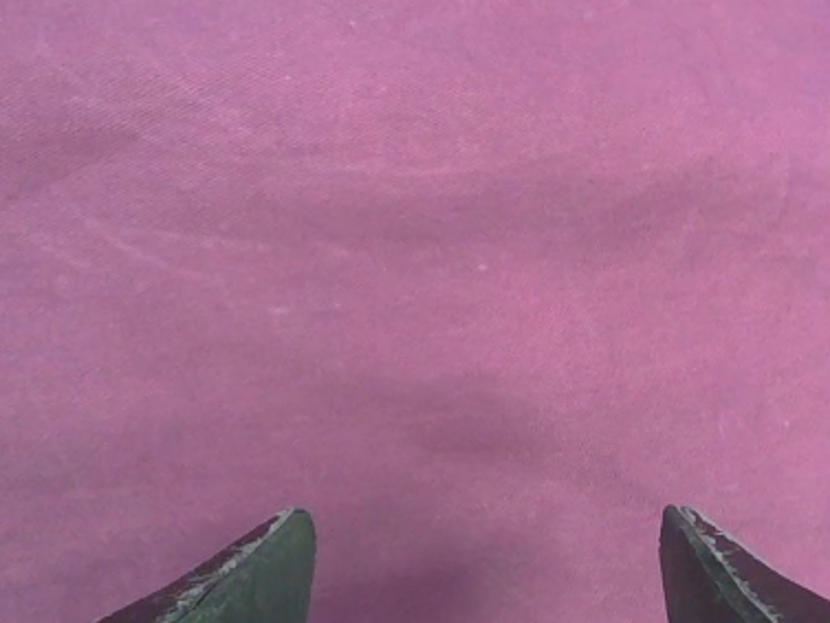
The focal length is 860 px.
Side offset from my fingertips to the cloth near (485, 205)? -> left by 3 mm
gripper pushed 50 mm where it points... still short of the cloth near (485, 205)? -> yes
